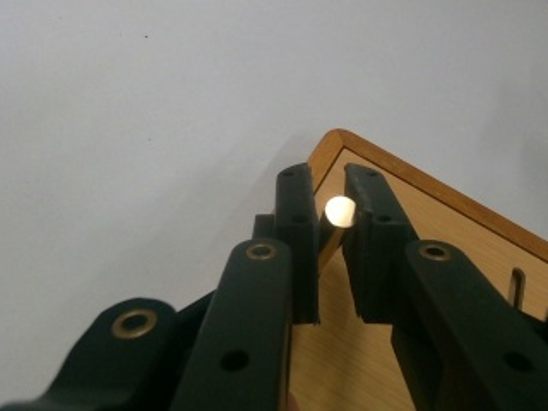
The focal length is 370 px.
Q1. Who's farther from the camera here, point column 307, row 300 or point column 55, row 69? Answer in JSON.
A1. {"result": "point column 55, row 69"}

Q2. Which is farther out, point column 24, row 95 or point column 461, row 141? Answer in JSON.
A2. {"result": "point column 461, row 141"}

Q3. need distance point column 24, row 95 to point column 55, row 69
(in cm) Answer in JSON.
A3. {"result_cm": 1.6}

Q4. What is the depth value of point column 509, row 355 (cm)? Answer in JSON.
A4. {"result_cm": 4.9}

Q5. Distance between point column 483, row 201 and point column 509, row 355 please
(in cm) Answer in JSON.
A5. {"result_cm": 15.0}

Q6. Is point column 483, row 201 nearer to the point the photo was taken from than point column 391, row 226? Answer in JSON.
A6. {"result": false}

